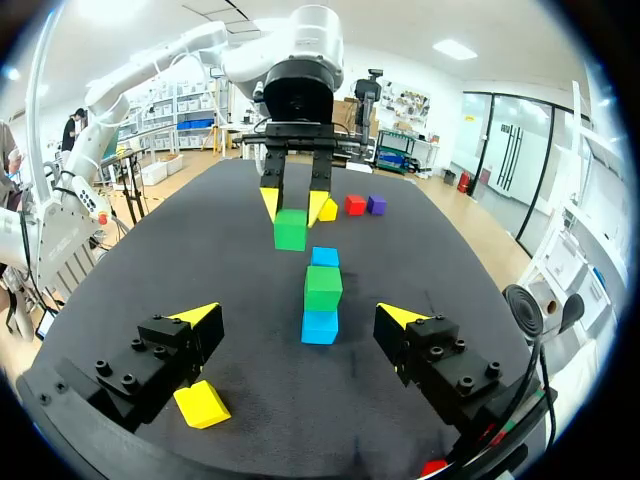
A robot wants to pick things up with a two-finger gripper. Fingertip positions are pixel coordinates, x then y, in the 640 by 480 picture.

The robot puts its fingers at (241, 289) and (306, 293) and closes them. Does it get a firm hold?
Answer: No

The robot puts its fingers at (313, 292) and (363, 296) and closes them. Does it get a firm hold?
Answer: No

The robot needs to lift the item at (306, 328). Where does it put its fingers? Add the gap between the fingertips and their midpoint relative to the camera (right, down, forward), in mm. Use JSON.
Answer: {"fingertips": [[292, 306], [347, 309]], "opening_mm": 52, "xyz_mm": [13, 70, 186]}

